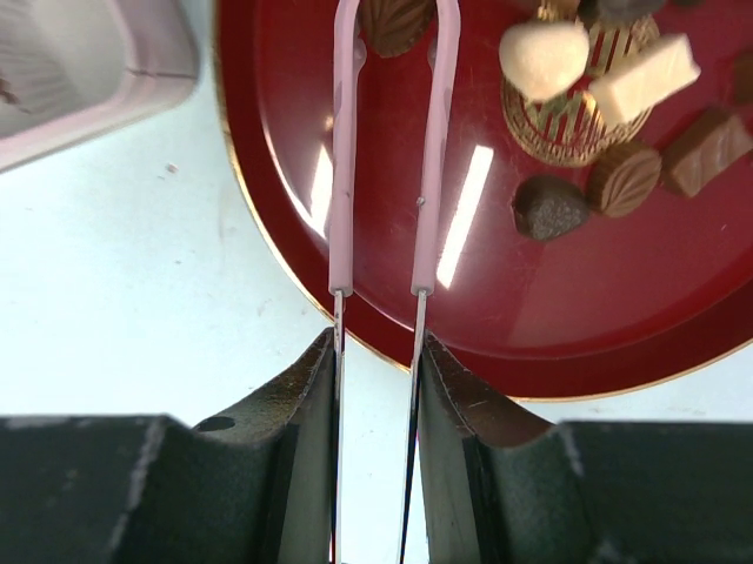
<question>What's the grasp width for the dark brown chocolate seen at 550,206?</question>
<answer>approximately 3.0 centimetres</answer>
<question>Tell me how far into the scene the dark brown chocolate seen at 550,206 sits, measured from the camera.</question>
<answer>approximately 20.0 centimetres</answer>
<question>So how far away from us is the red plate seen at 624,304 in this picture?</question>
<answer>approximately 24.0 centimetres</answer>
